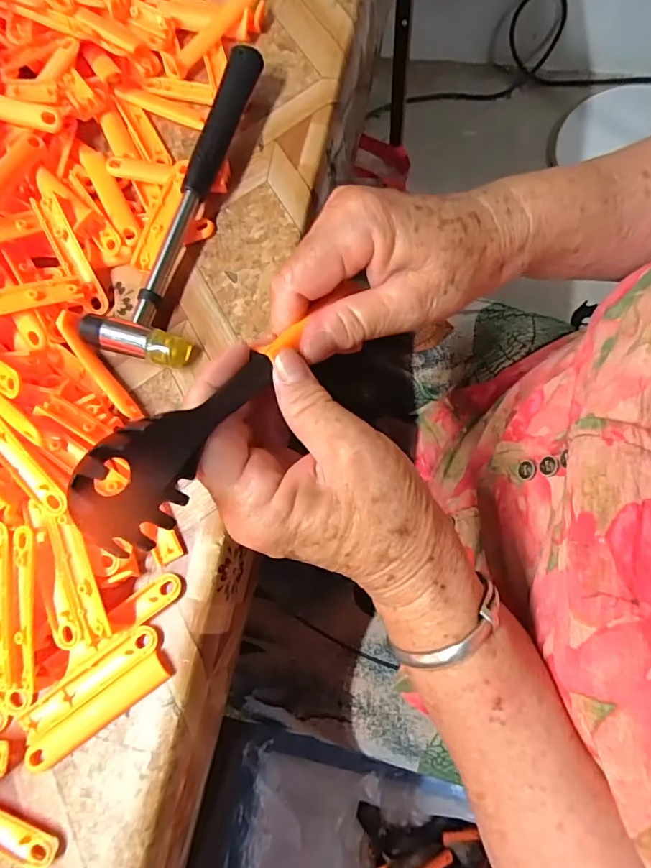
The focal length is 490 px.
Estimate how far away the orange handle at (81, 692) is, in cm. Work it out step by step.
Opposite edges: (24, 728), (155, 629)
Real size across the view ~ 7.9 cm
Size in the image = sqrt((155 - 24)**2 + (728 - 629)**2) = 164 px
Distance from the camera = focal length * real size / size in the image = 490 * 7.9 / 164 = 23.6 cm
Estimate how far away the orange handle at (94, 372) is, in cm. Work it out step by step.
Opposite edges: (60, 312), (134, 420)
Real size across the view ~ 7.4 cm
Size in the image = sqrt((134 - 60)**2 + (420 - 312)**2) = 131 px
Distance from the camera = focal length * real size / size in the image = 490 * 7.4 / 131 = 27.7 cm
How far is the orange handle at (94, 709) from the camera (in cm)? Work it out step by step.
Opposite edges: (28, 766), (167, 660)
Real size across the view ~ 8.3 cm
Size in the image = sqrt((167 - 28)**2 + (766 - 660)**2) = 175 px
Distance from the camera = focal length * real size / size in the image = 490 * 8.3 / 175 = 23.2 cm
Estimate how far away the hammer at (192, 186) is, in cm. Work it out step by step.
Opposite edges: (261, 54), (95, 348)
Real size across the view ~ 20.4 cm
Size in the image = sqrt((261 - 95)**2 + (348 - 54)**2) = 338 px
Distance from the camera = focal length * real size / size in the image = 490 * 20.4 / 338 = 29.6 cm
